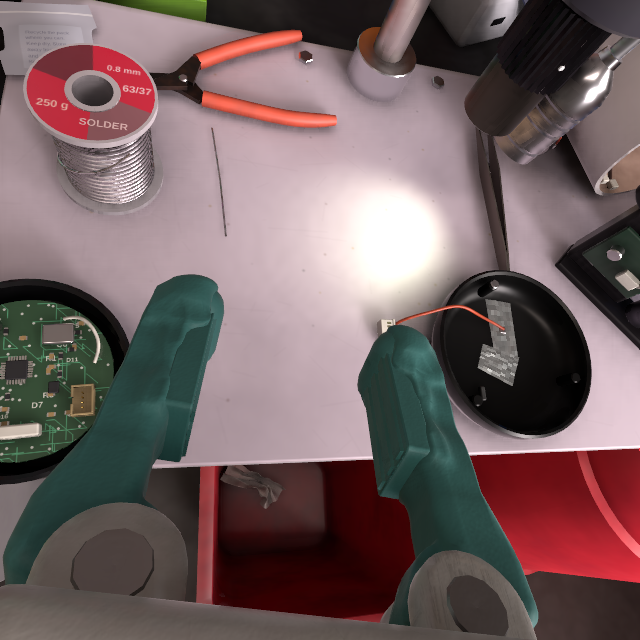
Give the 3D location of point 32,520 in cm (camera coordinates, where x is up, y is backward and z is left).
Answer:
(-2.6, -6.1, 3.7)

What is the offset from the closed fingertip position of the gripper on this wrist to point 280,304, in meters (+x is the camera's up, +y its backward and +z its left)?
(0.013, -0.126, 0.014)

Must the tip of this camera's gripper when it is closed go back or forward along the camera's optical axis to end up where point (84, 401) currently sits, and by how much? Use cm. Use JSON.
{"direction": "forward", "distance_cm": 7.1}

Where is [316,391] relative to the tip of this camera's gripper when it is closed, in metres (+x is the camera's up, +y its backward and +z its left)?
(-0.031, -0.116, -0.005)

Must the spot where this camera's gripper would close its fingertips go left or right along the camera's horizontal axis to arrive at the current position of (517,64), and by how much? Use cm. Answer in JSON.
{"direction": "right", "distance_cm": 7.7}

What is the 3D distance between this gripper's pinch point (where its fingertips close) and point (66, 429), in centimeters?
12.4

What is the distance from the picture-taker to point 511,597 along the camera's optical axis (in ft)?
0.23

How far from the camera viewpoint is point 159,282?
235 mm

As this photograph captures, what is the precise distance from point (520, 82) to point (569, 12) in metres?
0.03

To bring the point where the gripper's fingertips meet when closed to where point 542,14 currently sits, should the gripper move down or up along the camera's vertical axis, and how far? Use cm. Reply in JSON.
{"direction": "up", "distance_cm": 10.4}

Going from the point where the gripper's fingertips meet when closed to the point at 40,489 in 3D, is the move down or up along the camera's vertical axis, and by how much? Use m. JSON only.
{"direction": "down", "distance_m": 0.018}

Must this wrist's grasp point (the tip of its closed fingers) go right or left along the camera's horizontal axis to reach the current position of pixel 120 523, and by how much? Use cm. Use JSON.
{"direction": "left", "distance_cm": 2.0}

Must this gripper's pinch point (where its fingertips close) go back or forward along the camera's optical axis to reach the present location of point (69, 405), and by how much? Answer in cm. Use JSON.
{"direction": "forward", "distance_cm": 7.1}

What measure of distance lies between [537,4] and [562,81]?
2.9 cm

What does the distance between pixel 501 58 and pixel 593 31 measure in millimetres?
31

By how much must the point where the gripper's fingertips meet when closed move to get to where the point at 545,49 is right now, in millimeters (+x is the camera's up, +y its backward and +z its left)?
(96, -36, -82)

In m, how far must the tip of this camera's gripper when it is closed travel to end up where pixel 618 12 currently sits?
0.13

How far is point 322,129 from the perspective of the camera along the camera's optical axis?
0.29m

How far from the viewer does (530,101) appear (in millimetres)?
180

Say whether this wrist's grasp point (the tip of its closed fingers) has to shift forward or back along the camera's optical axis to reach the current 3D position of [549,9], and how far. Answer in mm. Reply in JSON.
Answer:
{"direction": "forward", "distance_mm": 29}
